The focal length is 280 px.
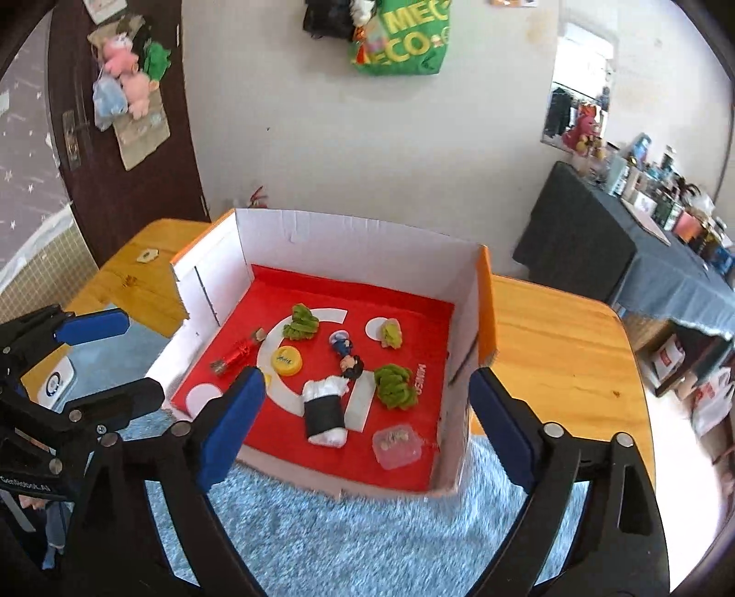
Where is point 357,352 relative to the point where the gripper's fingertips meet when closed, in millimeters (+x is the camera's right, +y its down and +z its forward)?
(-9, 26, 161)

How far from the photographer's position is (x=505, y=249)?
1.29 metres

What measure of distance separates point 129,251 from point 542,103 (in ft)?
4.64

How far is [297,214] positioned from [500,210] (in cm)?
115.4

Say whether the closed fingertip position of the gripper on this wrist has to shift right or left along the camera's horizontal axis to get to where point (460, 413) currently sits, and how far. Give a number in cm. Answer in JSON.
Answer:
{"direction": "right", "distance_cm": 7.5}

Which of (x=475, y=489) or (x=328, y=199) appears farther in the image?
(x=328, y=199)

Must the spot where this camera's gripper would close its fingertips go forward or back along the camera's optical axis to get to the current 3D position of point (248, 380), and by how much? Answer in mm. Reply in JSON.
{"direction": "back", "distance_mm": 32}

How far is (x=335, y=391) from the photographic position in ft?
0.78

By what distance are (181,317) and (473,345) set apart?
0.35 metres

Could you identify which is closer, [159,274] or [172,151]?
[159,274]

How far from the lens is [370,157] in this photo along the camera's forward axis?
3.768 ft

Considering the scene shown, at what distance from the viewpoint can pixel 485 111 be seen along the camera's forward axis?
2.900 ft

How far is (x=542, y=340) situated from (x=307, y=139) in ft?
4.04

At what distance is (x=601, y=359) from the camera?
0.922ft

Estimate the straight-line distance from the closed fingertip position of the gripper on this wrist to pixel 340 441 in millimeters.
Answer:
111

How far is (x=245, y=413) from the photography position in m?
0.09

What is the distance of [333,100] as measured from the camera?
39.16 inches

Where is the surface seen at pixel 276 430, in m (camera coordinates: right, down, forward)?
(-0.078, 0.122, 0.221)

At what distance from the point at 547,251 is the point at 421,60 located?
2.831 feet

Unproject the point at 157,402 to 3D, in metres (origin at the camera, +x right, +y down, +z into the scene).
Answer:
(-0.100, 0.053, 0.102)

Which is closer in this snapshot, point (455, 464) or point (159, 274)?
point (455, 464)

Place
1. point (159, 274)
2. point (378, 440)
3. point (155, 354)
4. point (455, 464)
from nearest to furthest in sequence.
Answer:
point (455, 464) → point (378, 440) → point (155, 354) → point (159, 274)

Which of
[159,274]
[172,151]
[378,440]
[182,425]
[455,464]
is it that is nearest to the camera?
[182,425]

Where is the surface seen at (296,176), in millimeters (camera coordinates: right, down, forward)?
(-341, -576, 1292)

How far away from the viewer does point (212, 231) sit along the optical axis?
0.27m

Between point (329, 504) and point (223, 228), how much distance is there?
11.55 inches

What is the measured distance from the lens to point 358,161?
117.2 cm
